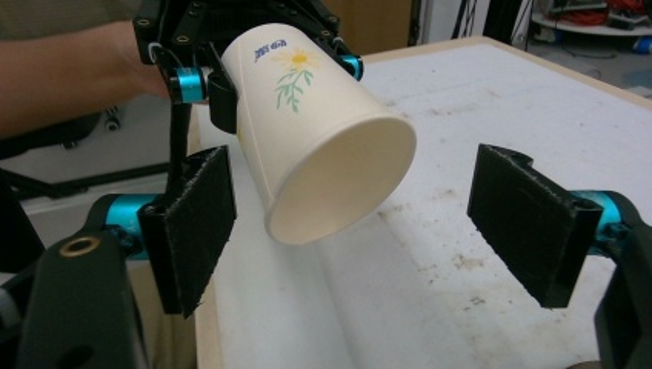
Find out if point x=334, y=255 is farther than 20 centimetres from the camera yes
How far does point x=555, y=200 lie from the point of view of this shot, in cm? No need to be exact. 7 centimetres
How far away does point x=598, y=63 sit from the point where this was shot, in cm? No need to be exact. 215 centimetres
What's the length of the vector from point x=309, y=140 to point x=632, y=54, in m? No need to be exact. 3.08 metres
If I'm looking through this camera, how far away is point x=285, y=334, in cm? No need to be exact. 21 centimetres
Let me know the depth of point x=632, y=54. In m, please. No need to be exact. 2.23 metres
